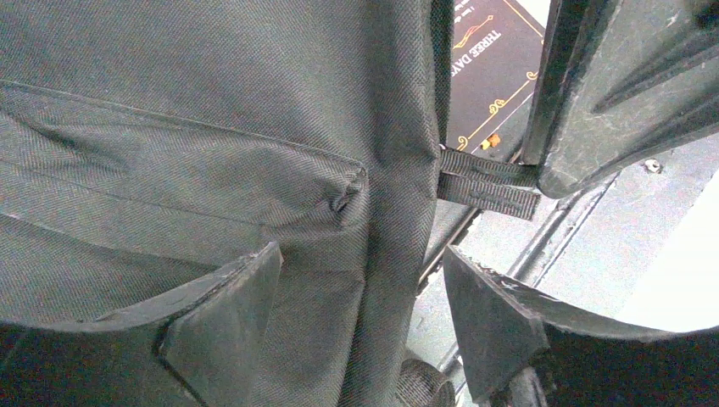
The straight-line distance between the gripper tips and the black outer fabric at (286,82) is 79mm.
